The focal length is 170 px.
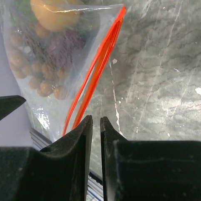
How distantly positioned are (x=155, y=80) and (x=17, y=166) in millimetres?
181

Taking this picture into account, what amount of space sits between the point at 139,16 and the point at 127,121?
14.2 cm

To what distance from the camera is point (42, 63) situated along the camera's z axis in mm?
275

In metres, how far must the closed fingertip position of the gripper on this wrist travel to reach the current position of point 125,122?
0.11

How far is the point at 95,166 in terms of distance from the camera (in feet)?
1.24

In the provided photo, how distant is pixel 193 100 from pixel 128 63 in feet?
0.29

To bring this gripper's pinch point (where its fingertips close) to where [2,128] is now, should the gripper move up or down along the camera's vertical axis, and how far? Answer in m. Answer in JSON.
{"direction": "down", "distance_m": 0.093}

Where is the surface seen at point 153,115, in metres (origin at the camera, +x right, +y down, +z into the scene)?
(0.067, 0.019, 0.208)

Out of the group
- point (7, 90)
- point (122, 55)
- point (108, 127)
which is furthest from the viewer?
point (7, 90)

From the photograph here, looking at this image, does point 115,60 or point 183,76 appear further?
point 115,60

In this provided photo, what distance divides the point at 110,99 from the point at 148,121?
0.07 m

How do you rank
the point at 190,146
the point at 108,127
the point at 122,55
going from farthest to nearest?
the point at 122,55 → the point at 108,127 → the point at 190,146

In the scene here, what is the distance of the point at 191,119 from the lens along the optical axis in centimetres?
17.3

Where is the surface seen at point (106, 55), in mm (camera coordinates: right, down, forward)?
(5, -37, 135)

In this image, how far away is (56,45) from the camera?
245 mm

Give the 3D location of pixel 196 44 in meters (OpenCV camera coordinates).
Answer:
(0.087, -0.051, 0.147)

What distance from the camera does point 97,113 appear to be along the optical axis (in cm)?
30.0

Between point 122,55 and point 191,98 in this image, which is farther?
point 122,55

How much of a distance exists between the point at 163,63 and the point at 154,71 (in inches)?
0.56

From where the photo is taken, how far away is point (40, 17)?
0.752ft

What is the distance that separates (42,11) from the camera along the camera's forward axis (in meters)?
0.22

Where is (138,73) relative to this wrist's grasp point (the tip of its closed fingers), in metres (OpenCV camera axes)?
(0.048, -0.049, 0.055)

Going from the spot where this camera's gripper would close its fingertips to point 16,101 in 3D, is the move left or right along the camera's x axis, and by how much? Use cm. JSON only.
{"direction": "left", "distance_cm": 10.9}

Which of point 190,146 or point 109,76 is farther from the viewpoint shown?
point 109,76

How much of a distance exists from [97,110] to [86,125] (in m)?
0.18

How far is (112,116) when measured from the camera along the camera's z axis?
270mm

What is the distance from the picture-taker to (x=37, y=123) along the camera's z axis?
60.6 cm
